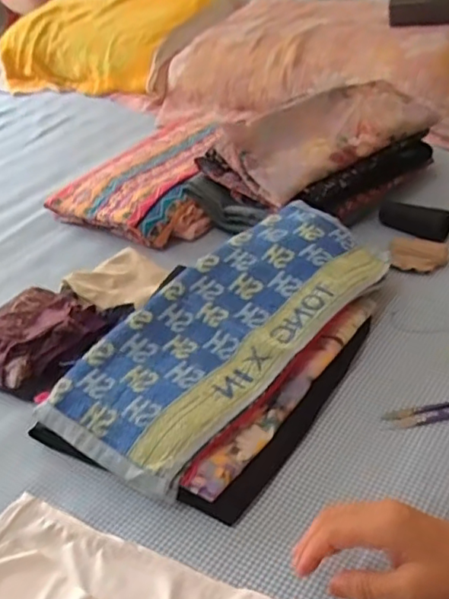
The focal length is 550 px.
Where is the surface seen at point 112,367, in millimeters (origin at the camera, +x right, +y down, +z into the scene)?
(-112, 72, 582)

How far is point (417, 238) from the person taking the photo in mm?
759

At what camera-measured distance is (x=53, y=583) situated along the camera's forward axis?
461mm

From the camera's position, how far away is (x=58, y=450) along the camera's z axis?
22.87 inches

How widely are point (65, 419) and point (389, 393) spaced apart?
1.074 feet

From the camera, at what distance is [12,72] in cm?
161.8

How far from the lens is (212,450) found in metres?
0.51

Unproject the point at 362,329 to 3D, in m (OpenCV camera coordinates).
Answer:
(0.165, 0.038, 0.647)

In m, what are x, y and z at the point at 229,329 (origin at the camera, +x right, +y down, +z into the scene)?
(0.007, 0.034, 0.593)

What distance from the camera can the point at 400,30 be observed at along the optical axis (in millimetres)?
1073

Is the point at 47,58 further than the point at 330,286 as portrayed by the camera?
Yes

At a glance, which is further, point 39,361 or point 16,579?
point 39,361

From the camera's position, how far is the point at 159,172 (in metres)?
0.94

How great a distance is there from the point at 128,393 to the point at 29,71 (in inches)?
50.60

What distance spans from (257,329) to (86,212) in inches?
17.28

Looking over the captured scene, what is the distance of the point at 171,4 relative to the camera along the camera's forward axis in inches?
56.41

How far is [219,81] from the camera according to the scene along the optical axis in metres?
1.24

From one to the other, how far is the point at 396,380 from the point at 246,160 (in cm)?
39.8

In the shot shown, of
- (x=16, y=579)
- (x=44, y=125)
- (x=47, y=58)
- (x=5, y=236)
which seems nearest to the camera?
(x=16, y=579)

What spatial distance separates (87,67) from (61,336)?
3.429 feet

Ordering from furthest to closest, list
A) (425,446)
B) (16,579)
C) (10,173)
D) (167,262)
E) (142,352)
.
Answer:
(10,173) → (167,262) → (142,352) → (425,446) → (16,579)

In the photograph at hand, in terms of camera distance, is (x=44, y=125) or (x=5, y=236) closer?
(x=5, y=236)

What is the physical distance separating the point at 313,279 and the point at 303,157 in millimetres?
244
